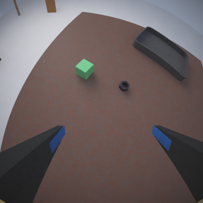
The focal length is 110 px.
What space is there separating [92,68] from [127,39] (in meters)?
0.231

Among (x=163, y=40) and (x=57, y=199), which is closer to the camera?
(x=57, y=199)

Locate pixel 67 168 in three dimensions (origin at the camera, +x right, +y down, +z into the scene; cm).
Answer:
(-8.1, 15.9, 21.0)

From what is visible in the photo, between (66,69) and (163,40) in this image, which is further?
(163,40)

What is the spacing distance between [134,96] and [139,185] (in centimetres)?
25.2

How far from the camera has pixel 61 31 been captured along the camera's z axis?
1.182ft

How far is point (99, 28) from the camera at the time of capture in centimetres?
38.5

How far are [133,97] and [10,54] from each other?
6.038ft

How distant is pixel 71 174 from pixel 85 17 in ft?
2.072

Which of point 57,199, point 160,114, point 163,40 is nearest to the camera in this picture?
point 57,199

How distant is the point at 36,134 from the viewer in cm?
22.7

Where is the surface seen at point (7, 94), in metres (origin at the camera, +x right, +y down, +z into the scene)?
(-1.100, -0.084, 0.911)

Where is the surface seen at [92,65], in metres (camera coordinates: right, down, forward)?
(-0.023, -0.095, 0.270)

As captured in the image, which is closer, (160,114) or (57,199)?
(57,199)

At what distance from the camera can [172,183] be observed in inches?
8.31

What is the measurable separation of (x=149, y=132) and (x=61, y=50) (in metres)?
0.375

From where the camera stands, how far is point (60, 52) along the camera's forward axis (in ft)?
1.044

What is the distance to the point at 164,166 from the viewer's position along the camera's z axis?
23.1 cm

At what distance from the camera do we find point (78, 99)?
27.1 cm

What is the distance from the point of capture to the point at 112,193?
197mm

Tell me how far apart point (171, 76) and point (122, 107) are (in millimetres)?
248

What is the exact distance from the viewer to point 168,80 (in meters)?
0.331

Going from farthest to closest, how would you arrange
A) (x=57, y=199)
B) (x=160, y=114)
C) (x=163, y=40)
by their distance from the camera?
1. (x=163, y=40)
2. (x=160, y=114)
3. (x=57, y=199)
